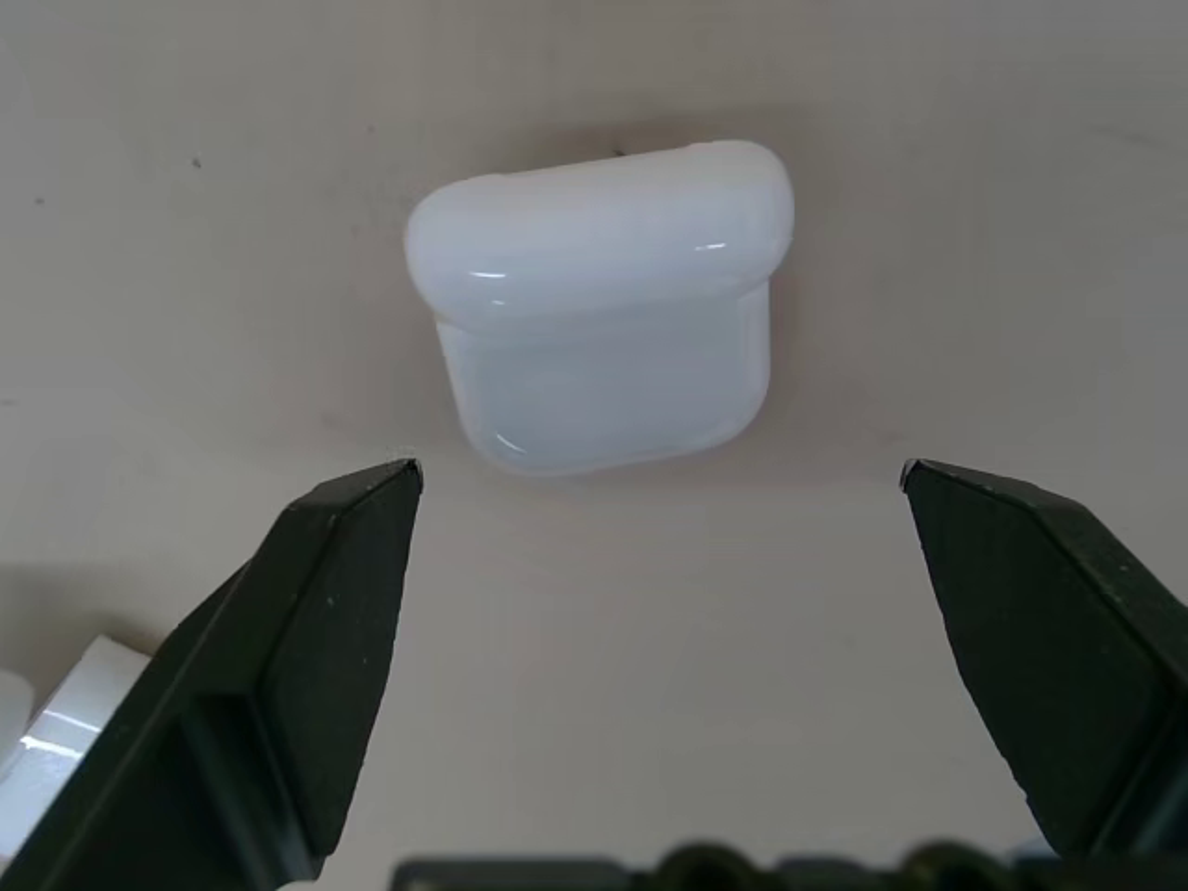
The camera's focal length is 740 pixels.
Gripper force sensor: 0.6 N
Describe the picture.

A glossy white rounded case lies on a greyish-beige surface between two dark gripper fingers, with other white objects partly visible at the lower left.

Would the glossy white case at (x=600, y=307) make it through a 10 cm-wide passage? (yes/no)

Yes.

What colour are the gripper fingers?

Black

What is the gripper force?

0.6 N

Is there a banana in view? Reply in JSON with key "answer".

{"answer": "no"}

